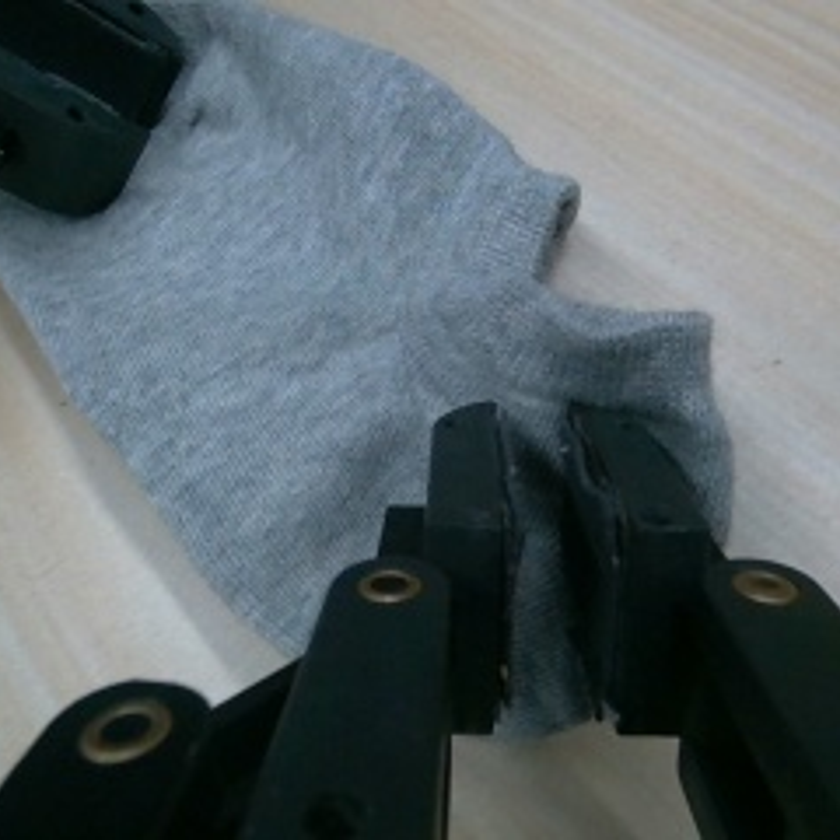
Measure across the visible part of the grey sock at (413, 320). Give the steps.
True span ~ 7.4 cm
Edge pixels: (186, 548), (558, 176)
Span in pixels = sqrt((558 - 186)**2 + (548 - 176)**2) = 526 px
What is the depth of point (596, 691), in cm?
7.7
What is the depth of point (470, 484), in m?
0.078
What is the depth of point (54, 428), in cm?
13.8
